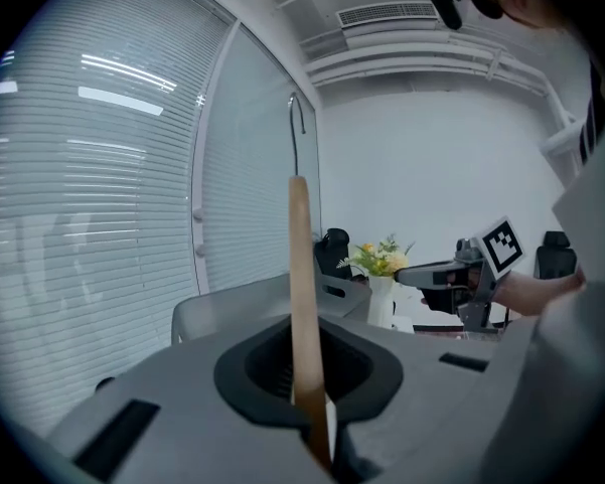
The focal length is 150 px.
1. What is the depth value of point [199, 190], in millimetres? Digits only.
398
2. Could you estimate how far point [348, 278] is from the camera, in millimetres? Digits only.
1319
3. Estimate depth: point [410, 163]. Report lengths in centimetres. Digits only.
115.9
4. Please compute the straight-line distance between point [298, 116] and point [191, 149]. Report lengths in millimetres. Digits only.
967
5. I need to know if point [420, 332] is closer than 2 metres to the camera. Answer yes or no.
yes
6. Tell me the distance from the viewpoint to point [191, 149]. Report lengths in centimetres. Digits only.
36.5
